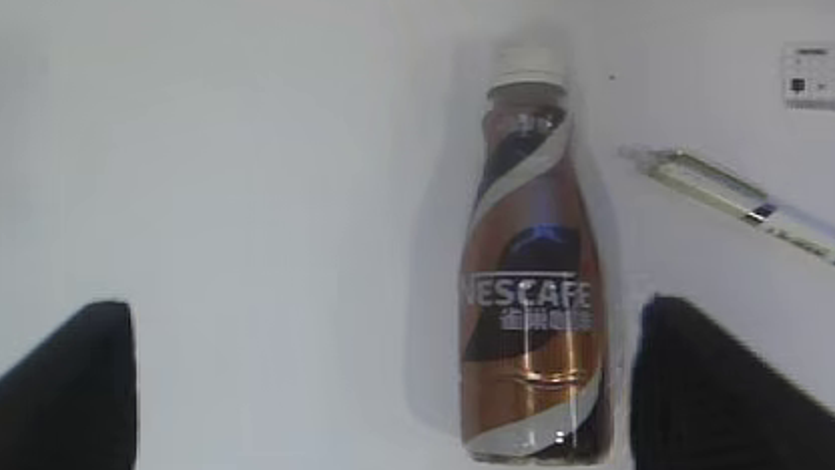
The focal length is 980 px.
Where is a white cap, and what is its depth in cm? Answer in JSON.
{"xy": [522, 61], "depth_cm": 40.8}
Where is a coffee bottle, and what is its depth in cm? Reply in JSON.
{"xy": [532, 308], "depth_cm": 36.9}
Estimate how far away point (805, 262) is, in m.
0.423
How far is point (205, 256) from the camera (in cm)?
43.5
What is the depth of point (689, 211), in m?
0.429
